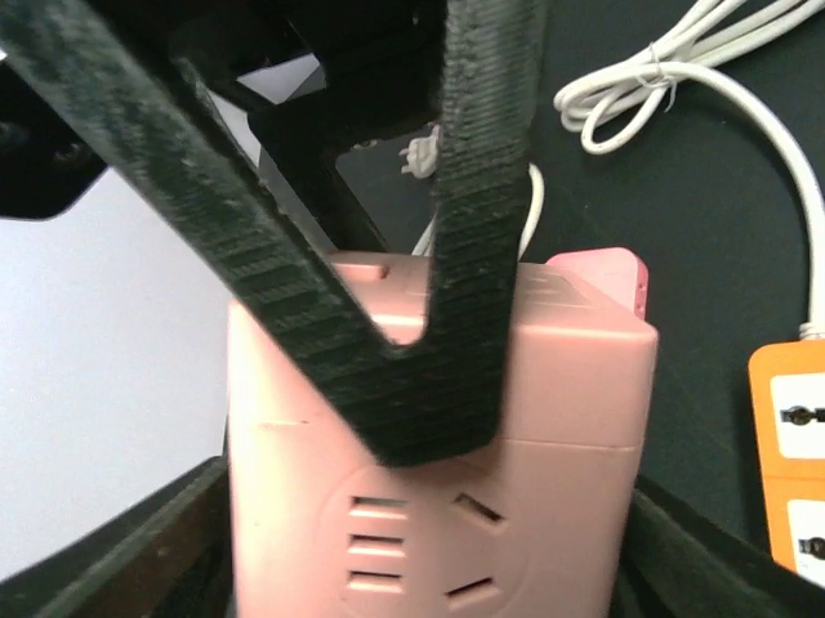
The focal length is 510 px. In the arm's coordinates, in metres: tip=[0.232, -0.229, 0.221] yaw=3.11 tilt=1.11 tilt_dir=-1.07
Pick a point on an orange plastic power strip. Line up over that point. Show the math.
Orange plastic power strip: pixel (786, 370)
Going straight down, the gripper lands at: (417, 486)
Error right in the picture: about 0.036 m
Error up in the picture: about 0.058 m
Picture right, in the arm's axes = (cos(yaw), sin(yaw)) = (cos(3.11), sin(3.11)) = (-1.000, 0.032)
Picture up, in the arm's axes = (-sin(yaw), cos(yaw)) = (-0.032, -1.000)
Move = error right * picture right + error up * picture up = 0.036 * (-1.000, 0.032) + 0.058 * (-0.032, -1.000) = (-0.038, -0.057) m
New position = tip + move = (0.232, -0.229) + (-0.038, -0.057) = (0.194, -0.286) m
Distance to move = sqrt((-0.038)^2 + (-0.057)^2) = 0.069 m
Lined up before moving (within 0.02 m)? 0.069 >= 0.02, so no
